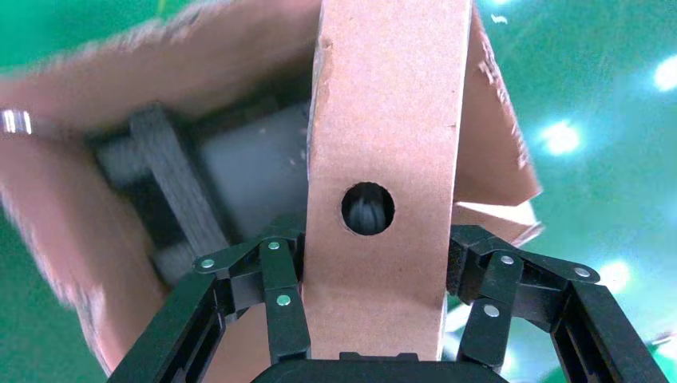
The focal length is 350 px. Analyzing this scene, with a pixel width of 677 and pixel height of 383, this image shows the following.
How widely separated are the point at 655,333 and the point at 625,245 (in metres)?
0.210

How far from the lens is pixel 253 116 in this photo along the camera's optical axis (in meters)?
0.509

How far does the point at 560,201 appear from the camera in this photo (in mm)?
624

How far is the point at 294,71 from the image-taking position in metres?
0.464

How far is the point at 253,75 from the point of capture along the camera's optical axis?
0.420 meters

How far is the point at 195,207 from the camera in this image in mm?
413

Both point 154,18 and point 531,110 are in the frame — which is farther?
point 531,110

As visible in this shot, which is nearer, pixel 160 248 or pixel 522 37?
pixel 160 248

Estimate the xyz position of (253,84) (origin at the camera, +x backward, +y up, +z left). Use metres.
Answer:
(-0.444, 0.142, 0.112)

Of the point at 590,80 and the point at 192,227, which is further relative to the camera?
the point at 590,80

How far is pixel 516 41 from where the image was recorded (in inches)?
22.87

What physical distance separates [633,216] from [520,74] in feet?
1.193

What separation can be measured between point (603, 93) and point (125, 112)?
0.760 meters

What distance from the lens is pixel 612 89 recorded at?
63.0cm

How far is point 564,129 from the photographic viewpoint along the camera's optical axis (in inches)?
24.17

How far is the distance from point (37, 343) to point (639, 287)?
101.8cm

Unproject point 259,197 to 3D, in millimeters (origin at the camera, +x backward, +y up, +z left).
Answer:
(-520, -3, 121)

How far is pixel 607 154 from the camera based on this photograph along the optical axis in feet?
2.093

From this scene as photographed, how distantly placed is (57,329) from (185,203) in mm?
267

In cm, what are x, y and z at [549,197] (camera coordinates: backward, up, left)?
(-61.8, -0.4, -37.3)

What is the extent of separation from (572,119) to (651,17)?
249 millimetres
